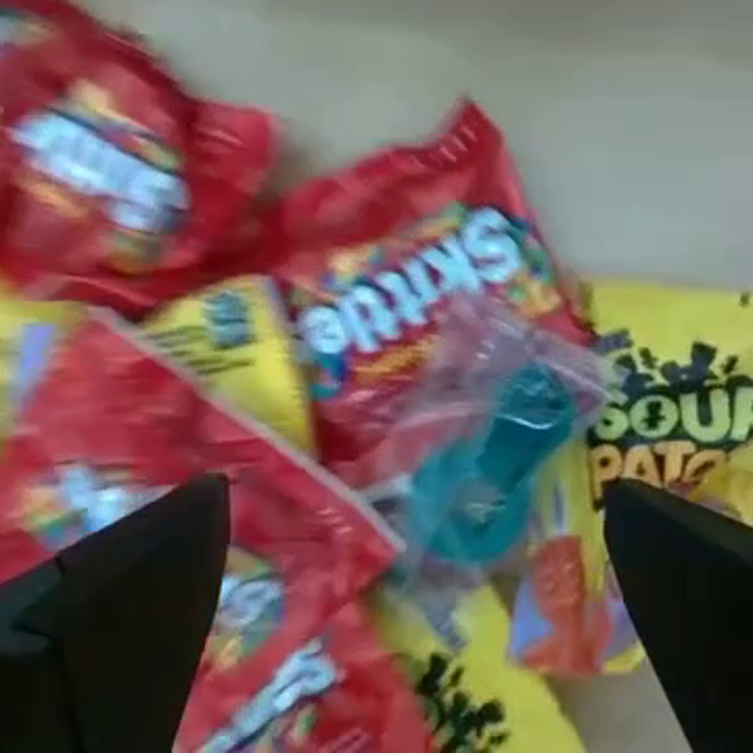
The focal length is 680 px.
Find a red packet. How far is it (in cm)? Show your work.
Position in the image: (404, 233)
Endpoints: (311, 349), (540, 233)
Span in pixels = √((540 - 311)² + (349 - 233)²) = 257 px
Actual span ≈ 5.4 cm
Depth = focal length · actual span / span in pixels = 680 · 5.4 / 257 = 14.3 cm
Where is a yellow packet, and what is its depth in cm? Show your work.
Position in the image: (222, 331)
Endpoints: (221, 395), (283, 316)
Span in pixels = √((283 - 221)² + (395 - 316)²) = 100 px
Actual span ≈ 2.2 cm
Depth = focal length · actual span / span in pixels = 680 · 2.2 / 100 = 15.0 cm
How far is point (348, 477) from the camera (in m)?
0.147
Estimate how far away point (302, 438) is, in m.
0.148
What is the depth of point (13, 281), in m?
0.160
